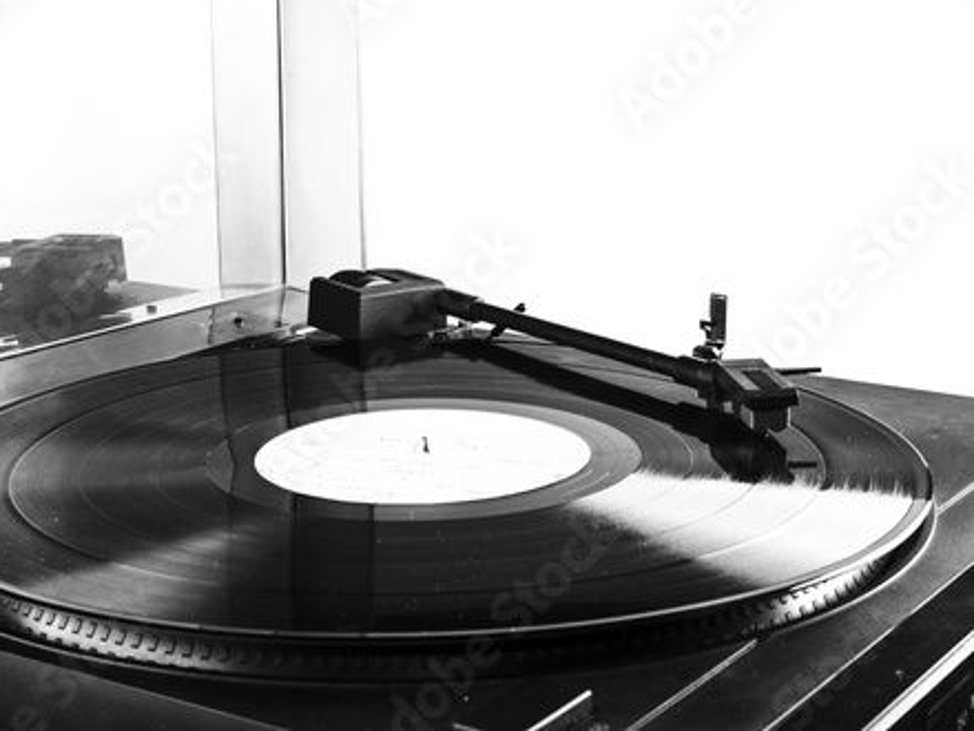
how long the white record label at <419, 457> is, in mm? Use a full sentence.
Tip to tip, the white record label at <419, 457> measures about 102 mm.
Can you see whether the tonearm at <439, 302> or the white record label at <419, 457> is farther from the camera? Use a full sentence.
For the tonearm at <439, 302> versus the white record label at <419, 457>, the deeper object is the tonearm.
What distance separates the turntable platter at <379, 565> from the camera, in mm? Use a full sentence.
Along the camera's viewing axis, the turntable platter at <379, 565> is 680 mm out.
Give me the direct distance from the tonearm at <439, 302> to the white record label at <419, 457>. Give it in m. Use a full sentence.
Taking depth into account, the tonearm at <439, 302> and the white record label at <419, 457> are 0.141 m apart.
